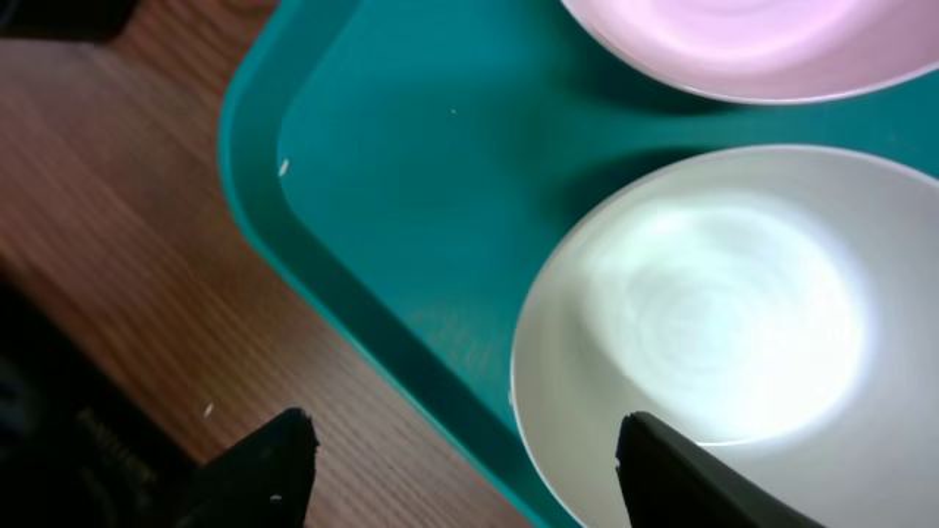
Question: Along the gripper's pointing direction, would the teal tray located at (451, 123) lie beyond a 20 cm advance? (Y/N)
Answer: N.

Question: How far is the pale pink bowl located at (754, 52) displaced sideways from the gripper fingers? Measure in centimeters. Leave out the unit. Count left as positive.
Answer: -8.4

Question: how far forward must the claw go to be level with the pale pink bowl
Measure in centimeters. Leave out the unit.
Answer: 7.9

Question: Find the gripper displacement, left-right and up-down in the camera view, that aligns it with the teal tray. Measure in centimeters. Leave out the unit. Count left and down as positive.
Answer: 0.5, -4.6

